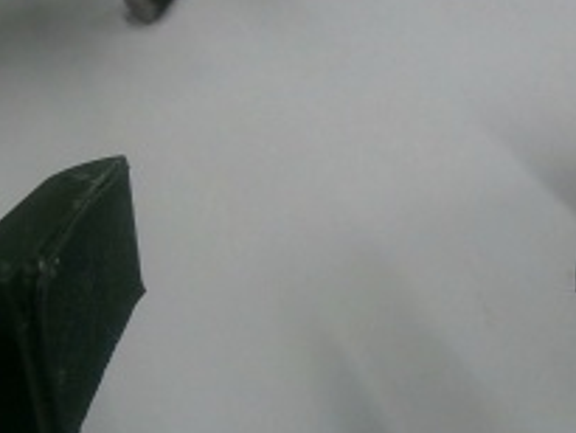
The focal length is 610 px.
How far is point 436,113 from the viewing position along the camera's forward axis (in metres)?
0.268

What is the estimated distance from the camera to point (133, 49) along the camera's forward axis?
333 millimetres

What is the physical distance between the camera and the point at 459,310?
7.92 inches

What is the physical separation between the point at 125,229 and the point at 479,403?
0.127m

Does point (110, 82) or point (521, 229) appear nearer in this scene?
point (521, 229)

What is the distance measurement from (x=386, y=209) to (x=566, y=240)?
6.6 cm

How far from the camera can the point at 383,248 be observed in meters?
0.223

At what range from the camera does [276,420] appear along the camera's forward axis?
7.27 inches

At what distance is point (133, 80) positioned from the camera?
1.030ft

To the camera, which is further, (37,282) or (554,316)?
(554,316)

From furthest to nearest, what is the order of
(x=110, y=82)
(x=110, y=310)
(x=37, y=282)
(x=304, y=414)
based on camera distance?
(x=110, y=82) → (x=304, y=414) → (x=110, y=310) → (x=37, y=282)

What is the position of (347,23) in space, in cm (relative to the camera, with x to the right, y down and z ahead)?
(3.2, -10.3, 32.5)

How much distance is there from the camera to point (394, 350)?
0.195 meters

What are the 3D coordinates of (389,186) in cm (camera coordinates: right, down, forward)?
(4.1, -1.2, 24.2)

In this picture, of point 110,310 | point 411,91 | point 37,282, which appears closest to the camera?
point 37,282

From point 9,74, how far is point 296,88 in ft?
0.522

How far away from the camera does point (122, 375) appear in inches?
7.96

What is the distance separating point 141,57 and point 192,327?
17.4cm

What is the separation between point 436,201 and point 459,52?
0.101 meters

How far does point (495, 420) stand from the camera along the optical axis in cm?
17.5

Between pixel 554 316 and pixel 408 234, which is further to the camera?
pixel 408 234

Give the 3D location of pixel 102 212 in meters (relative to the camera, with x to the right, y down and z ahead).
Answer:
(-0.027, -0.001, 0.090)

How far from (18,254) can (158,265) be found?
6.29 inches
